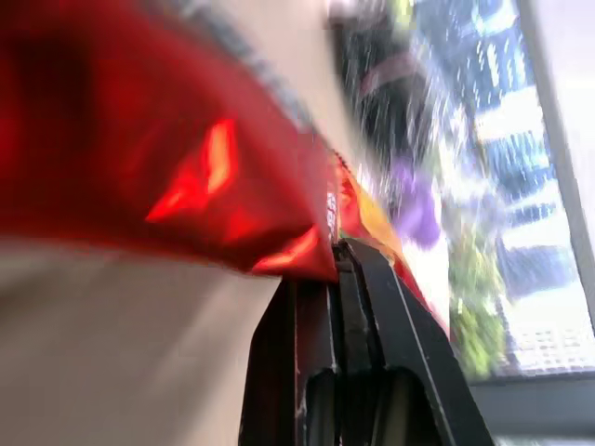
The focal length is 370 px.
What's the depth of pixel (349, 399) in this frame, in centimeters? 5.8
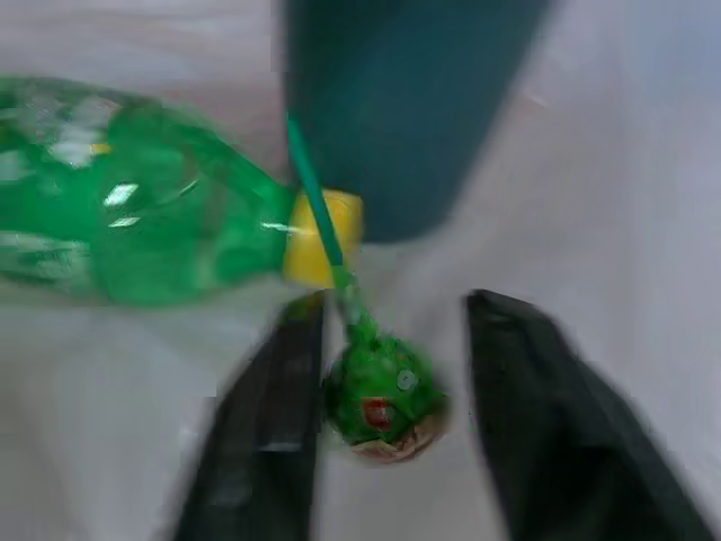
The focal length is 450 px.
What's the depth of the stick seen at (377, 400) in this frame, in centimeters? 8.3
